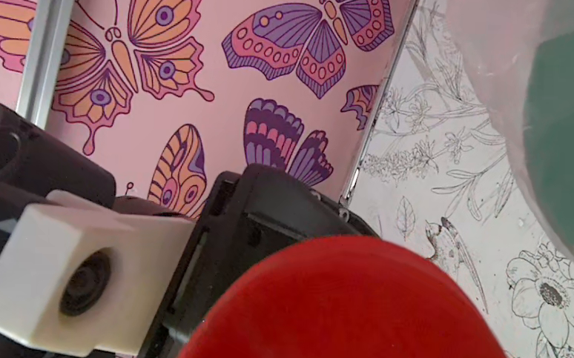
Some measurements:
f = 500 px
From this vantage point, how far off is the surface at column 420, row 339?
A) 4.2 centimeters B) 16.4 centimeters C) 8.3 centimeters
C
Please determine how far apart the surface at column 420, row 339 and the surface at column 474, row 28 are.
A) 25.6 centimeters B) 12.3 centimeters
B
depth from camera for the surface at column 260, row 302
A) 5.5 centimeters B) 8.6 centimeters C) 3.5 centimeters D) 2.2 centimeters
B
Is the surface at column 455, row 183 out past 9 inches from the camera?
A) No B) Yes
B
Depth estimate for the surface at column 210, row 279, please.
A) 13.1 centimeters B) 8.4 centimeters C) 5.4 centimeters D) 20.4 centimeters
D
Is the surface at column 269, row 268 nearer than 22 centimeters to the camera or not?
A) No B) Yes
B
